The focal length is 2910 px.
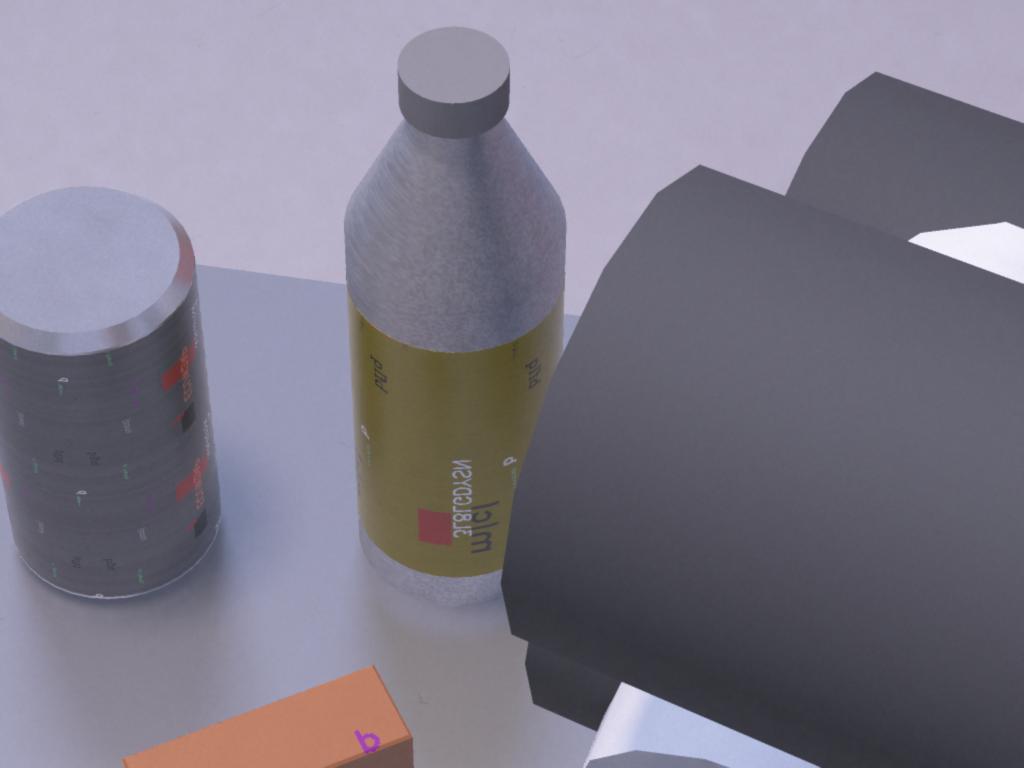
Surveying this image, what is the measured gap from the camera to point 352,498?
3.058 feet

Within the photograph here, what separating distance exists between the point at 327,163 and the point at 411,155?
147.5 centimetres

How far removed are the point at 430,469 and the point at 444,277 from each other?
0.080 meters

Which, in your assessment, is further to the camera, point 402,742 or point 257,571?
point 257,571

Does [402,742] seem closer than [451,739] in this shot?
Yes

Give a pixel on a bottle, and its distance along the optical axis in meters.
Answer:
(449, 321), 0.805 meters

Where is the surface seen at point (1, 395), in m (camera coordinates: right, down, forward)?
(-0.148, 0.003, 0.842)

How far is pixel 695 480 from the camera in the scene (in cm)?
55.4

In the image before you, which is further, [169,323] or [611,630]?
[169,323]

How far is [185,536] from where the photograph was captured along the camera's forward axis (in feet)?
2.934

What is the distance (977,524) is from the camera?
0.537 m

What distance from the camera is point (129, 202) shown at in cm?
84.8

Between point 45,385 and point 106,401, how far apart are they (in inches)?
0.71

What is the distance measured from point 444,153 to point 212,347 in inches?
8.45

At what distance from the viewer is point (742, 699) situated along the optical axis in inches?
22.50

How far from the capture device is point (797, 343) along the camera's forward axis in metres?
0.555

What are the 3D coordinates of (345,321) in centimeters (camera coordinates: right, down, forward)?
(-5.6, -2.1, 98.3)

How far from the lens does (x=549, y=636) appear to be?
59.3 cm
